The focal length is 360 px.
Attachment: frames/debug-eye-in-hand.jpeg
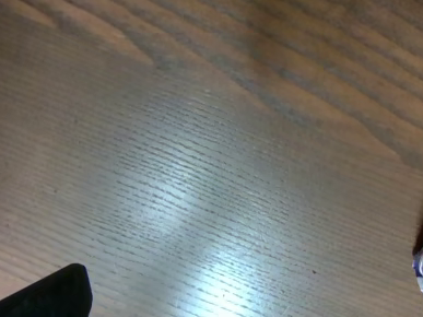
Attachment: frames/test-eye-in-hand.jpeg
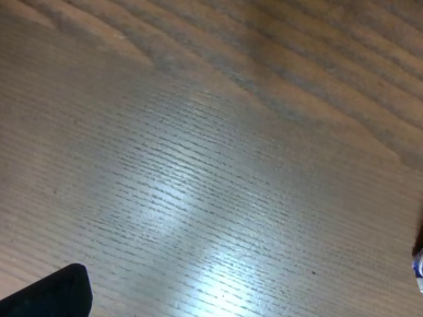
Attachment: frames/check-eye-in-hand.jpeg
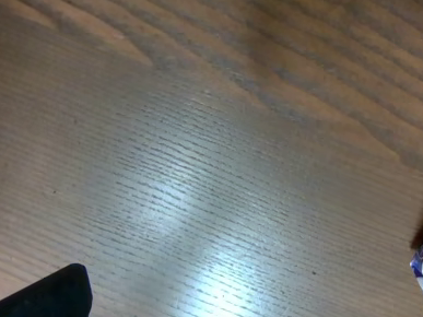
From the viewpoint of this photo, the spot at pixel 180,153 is 0.23 m away.
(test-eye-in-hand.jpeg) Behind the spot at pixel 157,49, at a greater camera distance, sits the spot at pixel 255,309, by 0.04 m.
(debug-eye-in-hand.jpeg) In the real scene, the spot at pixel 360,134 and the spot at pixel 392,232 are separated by 0.07 m, point to point.
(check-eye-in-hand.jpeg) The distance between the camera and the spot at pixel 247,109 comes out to 0.21 m.
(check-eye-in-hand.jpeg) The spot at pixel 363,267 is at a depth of 0.23 m.
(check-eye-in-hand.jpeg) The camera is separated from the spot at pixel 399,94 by 0.20 m.
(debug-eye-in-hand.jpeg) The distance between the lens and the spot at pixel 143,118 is 0.22 m.
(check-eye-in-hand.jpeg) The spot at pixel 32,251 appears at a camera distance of 0.27 m.
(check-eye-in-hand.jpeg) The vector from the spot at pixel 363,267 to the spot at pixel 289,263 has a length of 0.05 m.
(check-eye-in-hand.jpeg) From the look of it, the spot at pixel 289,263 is 0.24 m from the camera.
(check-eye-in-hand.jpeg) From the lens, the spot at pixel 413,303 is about 0.23 m away.
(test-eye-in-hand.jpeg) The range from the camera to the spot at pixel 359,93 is 0.20 m.
